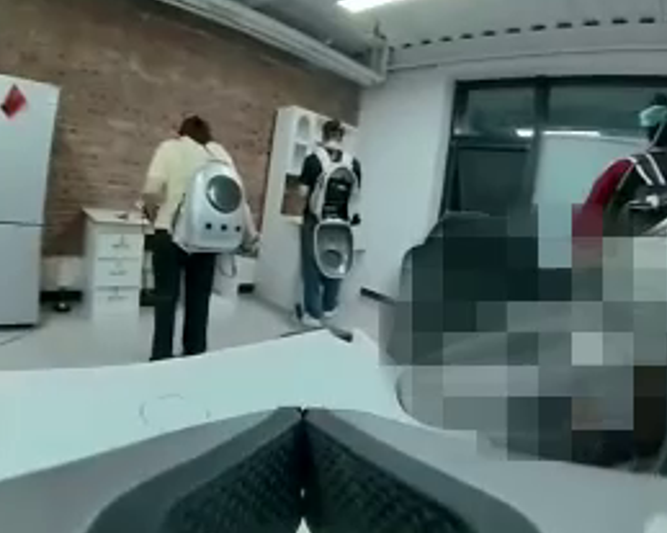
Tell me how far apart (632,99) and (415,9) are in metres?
2.141

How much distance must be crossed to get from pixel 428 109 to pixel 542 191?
144.1 cm

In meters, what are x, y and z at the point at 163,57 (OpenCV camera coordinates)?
(-1.362, -1.676, 2.670)

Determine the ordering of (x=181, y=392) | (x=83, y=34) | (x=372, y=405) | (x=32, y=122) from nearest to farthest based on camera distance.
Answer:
1. (x=181, y=392)
2. (x=372, y=405)
3. (x=32, y=122)
4. (x=83, y=34)

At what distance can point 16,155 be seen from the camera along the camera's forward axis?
1.707 metres

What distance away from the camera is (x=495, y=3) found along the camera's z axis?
266.6 centimetres

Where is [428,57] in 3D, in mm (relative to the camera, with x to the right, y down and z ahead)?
(1029, -2152, 3662)

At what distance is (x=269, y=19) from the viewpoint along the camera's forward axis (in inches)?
111.32

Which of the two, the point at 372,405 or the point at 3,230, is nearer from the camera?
the point at 372,405

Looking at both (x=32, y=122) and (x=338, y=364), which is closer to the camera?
(x=338, y=364)

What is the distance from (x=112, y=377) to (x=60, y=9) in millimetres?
2942

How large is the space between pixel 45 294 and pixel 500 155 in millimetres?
4288

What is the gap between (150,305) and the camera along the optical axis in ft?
9.232

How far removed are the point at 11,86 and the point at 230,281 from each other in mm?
2100

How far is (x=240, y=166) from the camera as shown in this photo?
3455mm

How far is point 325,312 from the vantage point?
3.269 metres

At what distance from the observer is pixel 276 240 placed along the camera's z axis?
3592 millimetres

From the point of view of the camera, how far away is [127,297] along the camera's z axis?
2487 mm

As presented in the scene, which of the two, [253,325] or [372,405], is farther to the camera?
[253,325]

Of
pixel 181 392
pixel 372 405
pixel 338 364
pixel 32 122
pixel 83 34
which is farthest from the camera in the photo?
pixel 83 34

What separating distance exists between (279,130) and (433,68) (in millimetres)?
1801

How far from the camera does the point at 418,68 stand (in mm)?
3906

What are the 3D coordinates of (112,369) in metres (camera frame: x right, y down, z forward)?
(-0.348, 0.172, 0.557)
